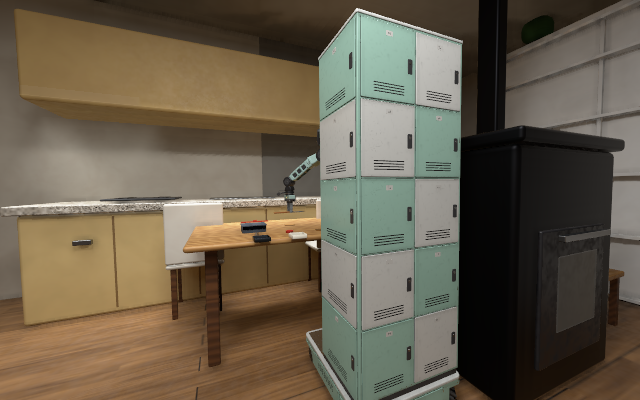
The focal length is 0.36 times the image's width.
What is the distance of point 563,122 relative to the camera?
8.273 feet

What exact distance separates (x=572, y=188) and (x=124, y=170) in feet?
12.498

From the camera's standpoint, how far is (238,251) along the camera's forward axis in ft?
8.238

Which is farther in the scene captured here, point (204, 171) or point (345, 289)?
point (204, 171)

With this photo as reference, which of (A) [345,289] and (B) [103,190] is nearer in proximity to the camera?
(A) [345,289]

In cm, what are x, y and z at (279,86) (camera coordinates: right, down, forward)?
(-44.8, -125.5, 272.5)

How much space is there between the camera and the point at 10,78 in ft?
7.868

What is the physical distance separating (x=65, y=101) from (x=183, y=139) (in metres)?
1.044

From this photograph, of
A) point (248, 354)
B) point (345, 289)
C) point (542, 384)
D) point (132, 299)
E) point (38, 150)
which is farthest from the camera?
point (38, 150)

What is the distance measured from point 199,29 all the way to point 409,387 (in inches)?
155.30

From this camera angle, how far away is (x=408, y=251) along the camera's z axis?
1038mm

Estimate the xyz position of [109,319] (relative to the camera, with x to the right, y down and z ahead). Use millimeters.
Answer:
(-1738, 987, 2035)

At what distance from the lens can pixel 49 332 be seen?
1858 millimetres

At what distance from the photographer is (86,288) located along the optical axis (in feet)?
6.743

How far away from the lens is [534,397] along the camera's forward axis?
119.4 centimetres

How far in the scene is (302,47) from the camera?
3506mm

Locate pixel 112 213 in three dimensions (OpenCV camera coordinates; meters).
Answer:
(-1.774, 0.115, 2.108)

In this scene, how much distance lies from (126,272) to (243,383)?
1.554 metres

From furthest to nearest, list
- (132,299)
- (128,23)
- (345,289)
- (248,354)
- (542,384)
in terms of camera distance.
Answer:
1. (128,23)
2. (132,299)
3. (248,354)
4. (542,384)
5. (345,289)

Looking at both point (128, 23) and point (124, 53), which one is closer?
point (124, 53)

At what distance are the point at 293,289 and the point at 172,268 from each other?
3.823ft

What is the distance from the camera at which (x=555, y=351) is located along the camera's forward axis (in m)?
1.213

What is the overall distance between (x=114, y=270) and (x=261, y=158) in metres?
1.955
